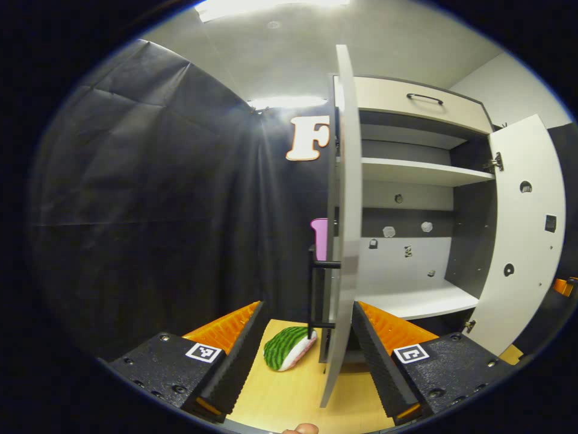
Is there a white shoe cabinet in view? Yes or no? Yes
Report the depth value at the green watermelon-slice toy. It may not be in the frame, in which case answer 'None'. Close to 51.8 centimetres.
